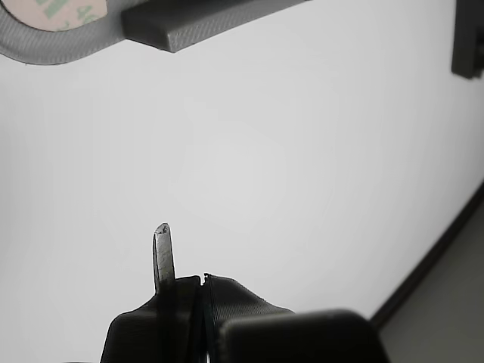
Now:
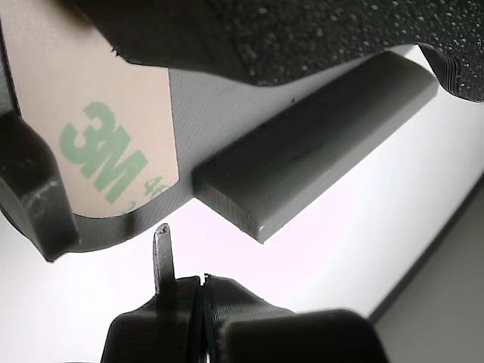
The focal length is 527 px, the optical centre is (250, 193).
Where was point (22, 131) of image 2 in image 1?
out of view
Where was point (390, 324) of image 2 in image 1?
[401, 326]
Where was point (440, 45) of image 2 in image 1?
out of view
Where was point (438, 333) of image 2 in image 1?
[450, 333]
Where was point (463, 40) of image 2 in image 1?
out of view
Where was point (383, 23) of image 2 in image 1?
out of view
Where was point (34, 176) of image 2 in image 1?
out of view
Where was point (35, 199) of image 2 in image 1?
out of view
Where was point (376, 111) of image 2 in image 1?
out of view
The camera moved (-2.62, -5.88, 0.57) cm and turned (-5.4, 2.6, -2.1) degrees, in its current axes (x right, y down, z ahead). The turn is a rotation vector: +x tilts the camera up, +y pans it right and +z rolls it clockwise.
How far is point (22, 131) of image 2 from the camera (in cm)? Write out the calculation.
Same point in image 1: out of view, so can't triangulate
Estimated depth ≈ 7.0 cm
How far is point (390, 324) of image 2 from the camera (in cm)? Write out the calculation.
Same point in image 1: (401, 326)
Lens distortion: too large to triangulate
Estimated depth ≈ 69.5 cm
